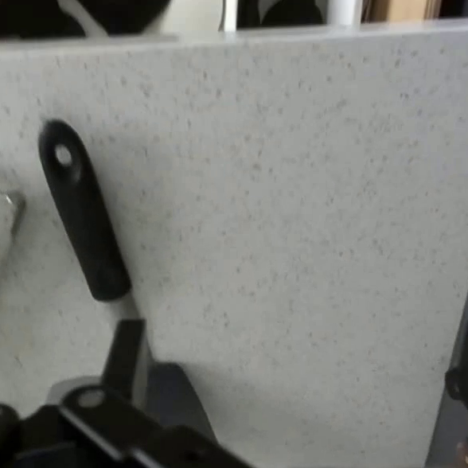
(1) Report the depth value at the black handle near (67,164). [inches]
Solution: 14
(2) From this photo, how wide is the black handle near (67,164) in inches?
Solution: 1
